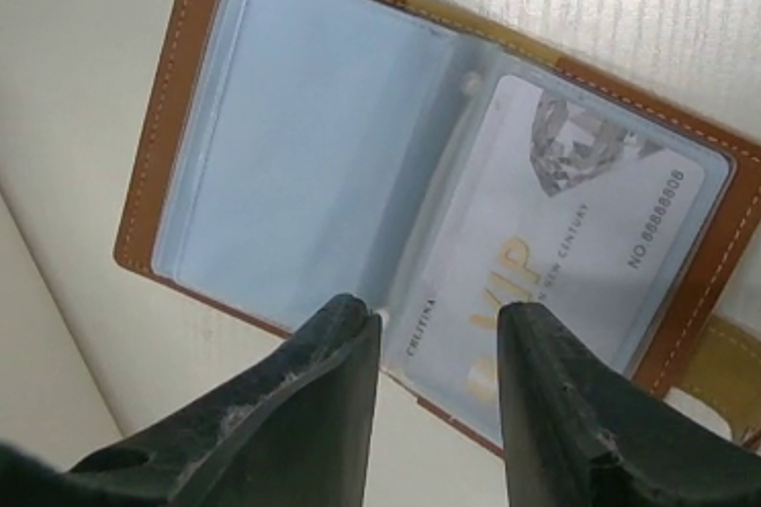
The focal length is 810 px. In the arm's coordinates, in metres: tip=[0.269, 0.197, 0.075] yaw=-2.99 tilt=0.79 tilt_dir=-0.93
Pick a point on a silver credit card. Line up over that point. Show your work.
Silver credit card: at (567, 242)
Where the gripper would land: (536, 248)
Error right in the image ≈ 0.008 m
Error up in the image ≈ 0.003 m
Image right, in the arm's axes = (cos(yaw), sin(yaw)) = (cos(-2.99), sin(-2.99)) = (-0.989, -0.151)
Image up, in the arm's axes = (-sin(yaw), cos(yaw)) = (0.151, -0.989)
Move = error right · image right + error up · image up = 0.008 · (-0.989, -0.151) + 0.003 · (0.151, -0.989) = (-0.007, -0.004) m
Target = tip + move = (0.269, 0.197) + (-0.007, -0.004) = (0.262, 0.193) m
Length of the move = √((-0.007)² + (-0.004)²) = 0.008 m
Lined up before moving (within 0.02 m)? 0.008 < 0.02, so yes
